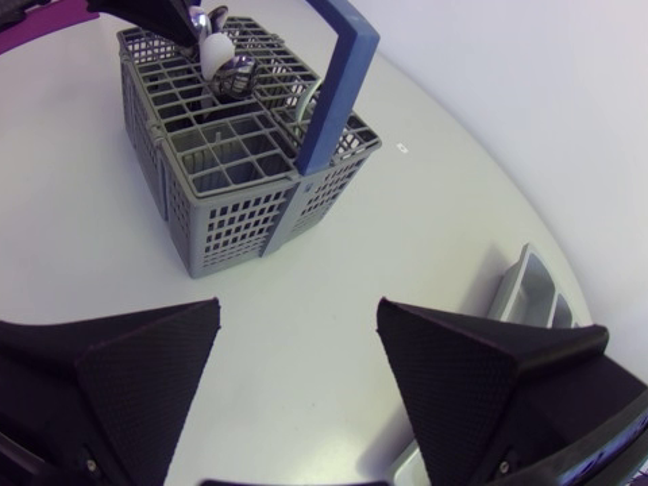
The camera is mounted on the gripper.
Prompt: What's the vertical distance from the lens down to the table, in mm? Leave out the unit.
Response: 245

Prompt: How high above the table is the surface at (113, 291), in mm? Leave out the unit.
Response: 0

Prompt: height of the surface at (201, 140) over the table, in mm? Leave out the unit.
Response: 119

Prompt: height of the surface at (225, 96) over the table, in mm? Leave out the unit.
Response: 126

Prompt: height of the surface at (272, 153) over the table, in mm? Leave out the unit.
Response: 123

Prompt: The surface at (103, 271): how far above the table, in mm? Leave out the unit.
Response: 0

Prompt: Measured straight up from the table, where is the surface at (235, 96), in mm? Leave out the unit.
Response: 127

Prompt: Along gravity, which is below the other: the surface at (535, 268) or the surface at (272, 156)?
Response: surface at (535, 268)

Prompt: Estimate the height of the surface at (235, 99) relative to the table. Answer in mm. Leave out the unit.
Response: 124

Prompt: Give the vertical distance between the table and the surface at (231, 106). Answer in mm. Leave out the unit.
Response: 123

